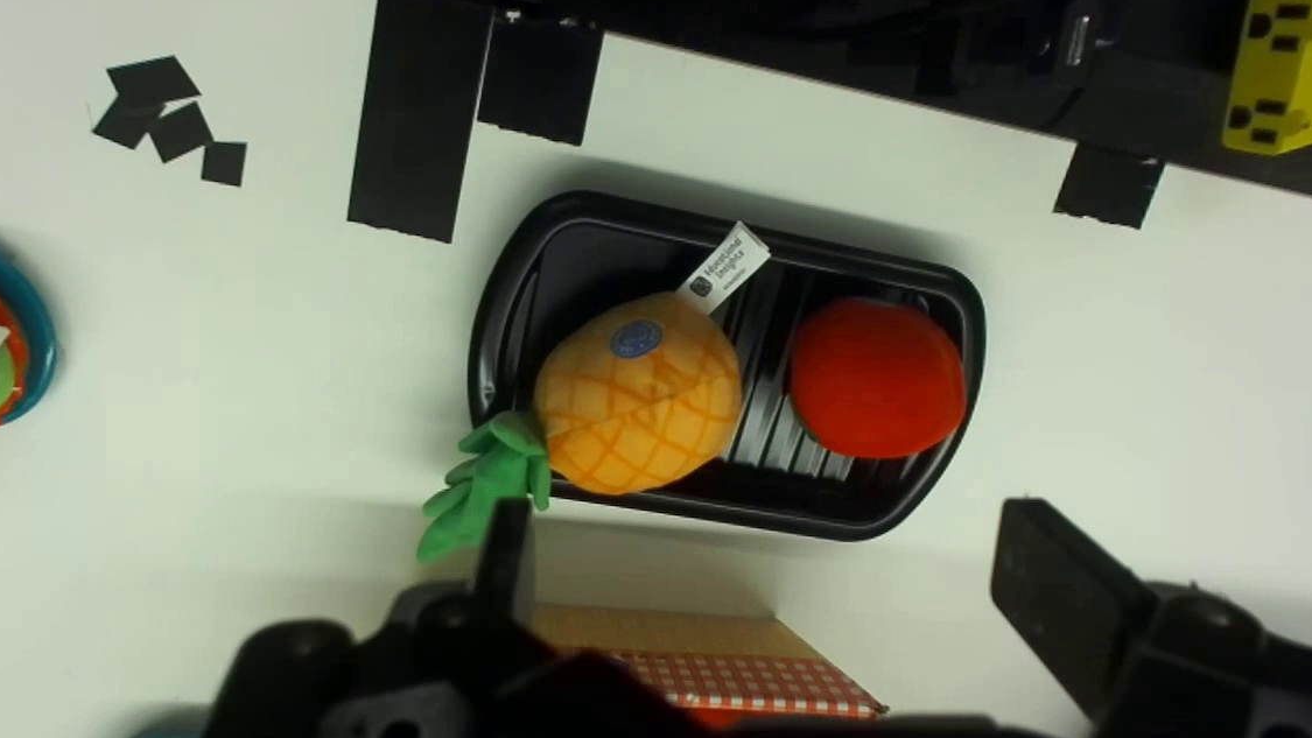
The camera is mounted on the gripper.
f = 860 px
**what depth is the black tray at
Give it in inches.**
18.2

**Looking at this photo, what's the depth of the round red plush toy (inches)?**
15.2

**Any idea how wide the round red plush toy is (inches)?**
3.1

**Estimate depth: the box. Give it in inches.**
16.9

